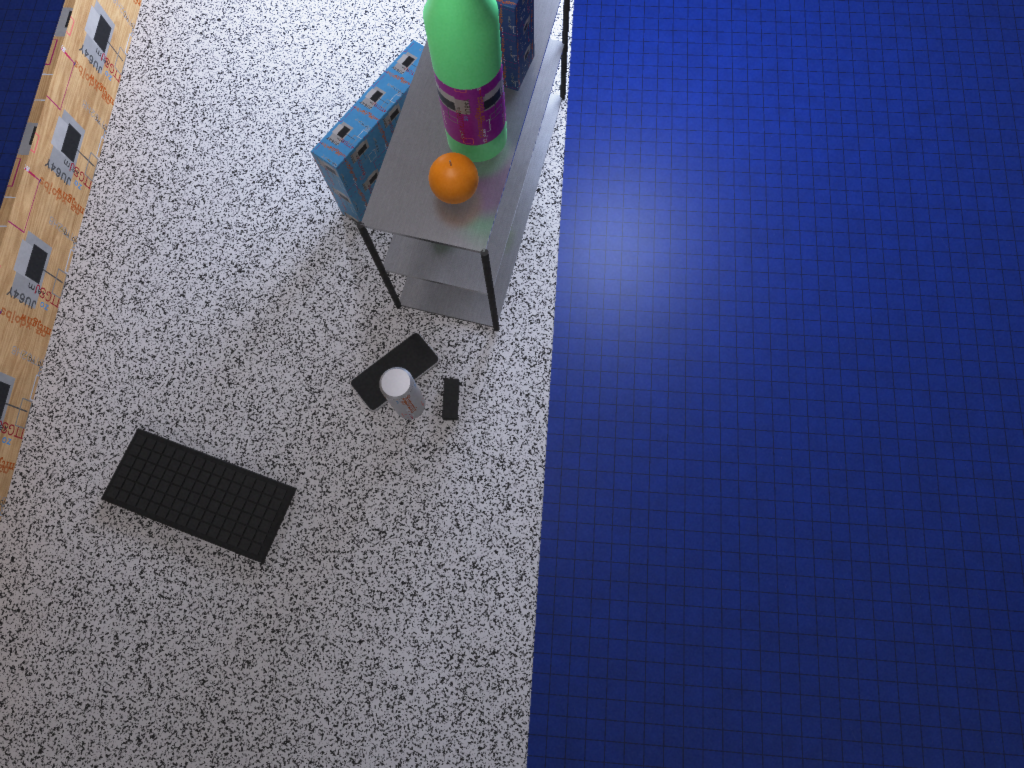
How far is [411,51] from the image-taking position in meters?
1.232

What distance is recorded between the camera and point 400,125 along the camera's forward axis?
107.7 centimetres

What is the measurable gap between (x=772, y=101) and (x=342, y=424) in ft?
5.645

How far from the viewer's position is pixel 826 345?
78.10 inches

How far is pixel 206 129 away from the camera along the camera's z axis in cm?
143.5

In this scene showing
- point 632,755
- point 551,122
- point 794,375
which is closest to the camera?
point 551,122

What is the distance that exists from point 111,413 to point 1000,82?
255.5 cm

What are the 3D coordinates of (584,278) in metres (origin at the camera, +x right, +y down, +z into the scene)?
(0.206, -0.299, 2.068)

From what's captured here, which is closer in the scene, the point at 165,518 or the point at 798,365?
the point at 165,518

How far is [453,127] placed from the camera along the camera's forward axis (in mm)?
991

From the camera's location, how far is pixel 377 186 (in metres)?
1.049

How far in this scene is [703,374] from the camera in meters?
1.973

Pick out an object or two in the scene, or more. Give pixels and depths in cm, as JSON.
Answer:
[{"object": "phone", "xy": [400, 355], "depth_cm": 127.4}, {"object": "can", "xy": [402, 392], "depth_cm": 112.3}]

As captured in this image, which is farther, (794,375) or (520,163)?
(794,375)

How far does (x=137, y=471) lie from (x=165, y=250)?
1.378 ft

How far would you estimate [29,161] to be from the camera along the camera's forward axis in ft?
4.073

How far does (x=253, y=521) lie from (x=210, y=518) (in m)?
0.072

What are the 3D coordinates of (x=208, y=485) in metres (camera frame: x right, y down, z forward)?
(-0.506, 0.169, 1.214)
